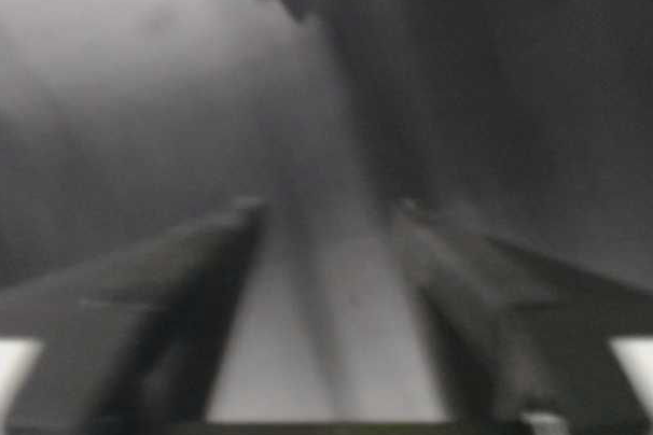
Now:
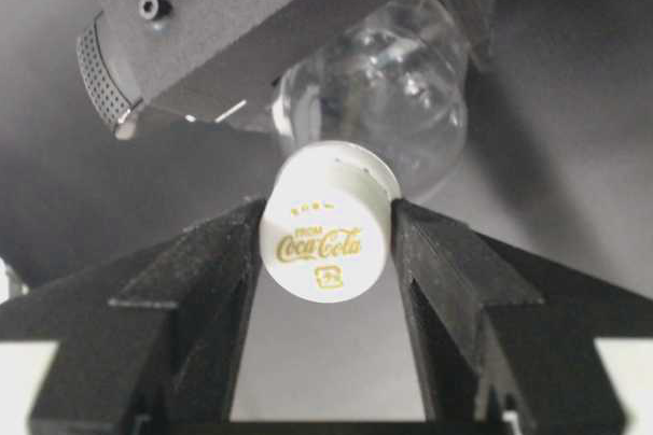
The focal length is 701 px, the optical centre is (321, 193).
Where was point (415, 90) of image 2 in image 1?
out of view
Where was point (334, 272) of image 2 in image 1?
out of view
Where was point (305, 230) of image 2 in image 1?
out of view
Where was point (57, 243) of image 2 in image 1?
out of view
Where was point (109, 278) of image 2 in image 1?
on the gripper
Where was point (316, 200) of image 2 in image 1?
out of view
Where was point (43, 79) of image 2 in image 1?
out of view
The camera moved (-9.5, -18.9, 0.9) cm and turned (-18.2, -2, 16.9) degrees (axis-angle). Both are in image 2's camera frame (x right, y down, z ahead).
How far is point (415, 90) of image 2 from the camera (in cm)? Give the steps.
Match in image 1: out of view, so can't triangulate
Depth: about 21.2 cm
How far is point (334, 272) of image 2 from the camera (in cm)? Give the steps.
Match in image 1: out of view, so can't triangulate
Depth: about 17.2 cm
